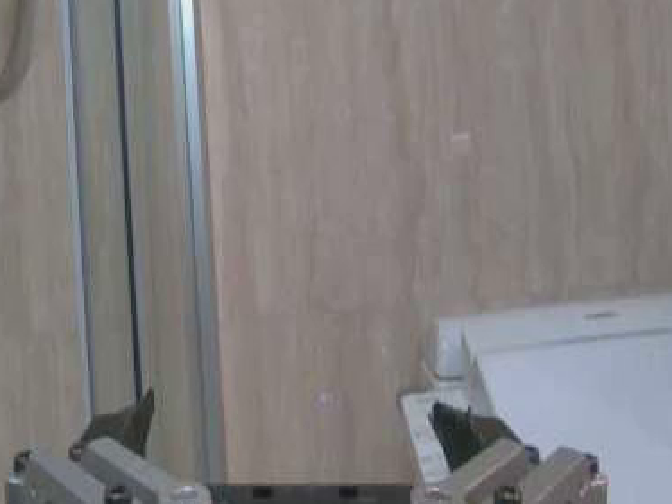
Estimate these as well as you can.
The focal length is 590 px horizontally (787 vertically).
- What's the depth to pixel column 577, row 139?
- 103.9 cm
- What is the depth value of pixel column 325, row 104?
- 103.9 cm
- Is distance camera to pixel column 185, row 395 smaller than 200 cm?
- Yes
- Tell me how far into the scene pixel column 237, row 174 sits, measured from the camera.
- 103.9 cm
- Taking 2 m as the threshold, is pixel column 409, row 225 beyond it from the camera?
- No
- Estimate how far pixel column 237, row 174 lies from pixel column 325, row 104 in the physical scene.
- 18.5 cm
